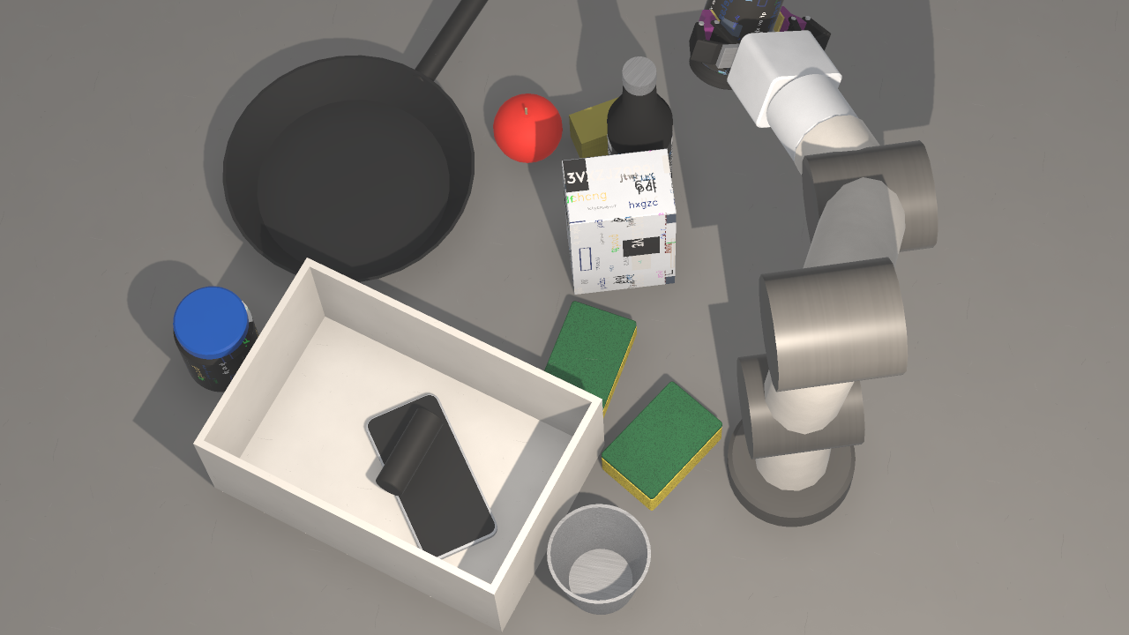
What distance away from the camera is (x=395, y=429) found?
7.710 feet

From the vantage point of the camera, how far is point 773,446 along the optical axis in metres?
2.15

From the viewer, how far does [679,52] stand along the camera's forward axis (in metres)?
2.50

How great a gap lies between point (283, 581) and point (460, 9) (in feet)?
1.90

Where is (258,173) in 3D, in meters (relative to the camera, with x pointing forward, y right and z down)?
(2.463, -0.295, -0.139)

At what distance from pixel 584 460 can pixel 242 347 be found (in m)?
0.33

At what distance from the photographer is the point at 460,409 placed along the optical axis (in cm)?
236.4

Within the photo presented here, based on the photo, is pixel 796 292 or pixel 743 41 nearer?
pixel 796 292

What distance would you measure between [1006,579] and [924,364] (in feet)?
0.71

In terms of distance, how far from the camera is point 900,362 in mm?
1860

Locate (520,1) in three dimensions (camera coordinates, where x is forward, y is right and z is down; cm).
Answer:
(253.2, -4.3, -31.4)

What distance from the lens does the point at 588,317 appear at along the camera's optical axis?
2369 mm

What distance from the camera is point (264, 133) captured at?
246.5 cm

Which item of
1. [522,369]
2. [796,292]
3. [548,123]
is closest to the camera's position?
[796,292]

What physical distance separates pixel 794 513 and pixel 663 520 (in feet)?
0.40

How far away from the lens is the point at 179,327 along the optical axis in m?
2.31

